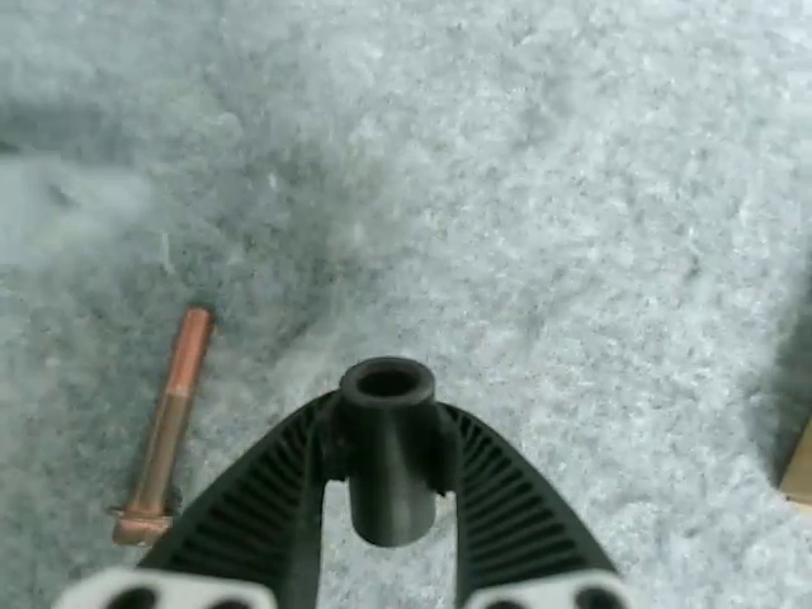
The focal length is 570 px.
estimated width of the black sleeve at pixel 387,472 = 24 mm.
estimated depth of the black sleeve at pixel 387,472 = 113 mm.
